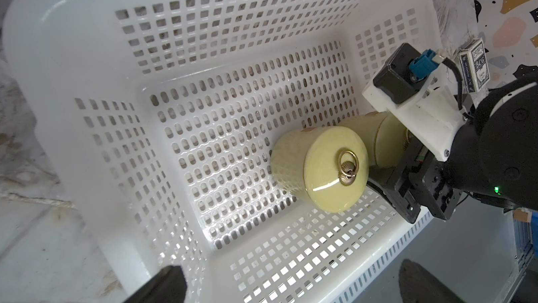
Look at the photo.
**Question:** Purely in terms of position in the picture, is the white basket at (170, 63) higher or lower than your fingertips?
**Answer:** higher

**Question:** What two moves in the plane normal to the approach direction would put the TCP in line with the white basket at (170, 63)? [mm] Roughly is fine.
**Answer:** left 107 mm and up 60 mm

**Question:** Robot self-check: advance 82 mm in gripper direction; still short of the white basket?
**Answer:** yep

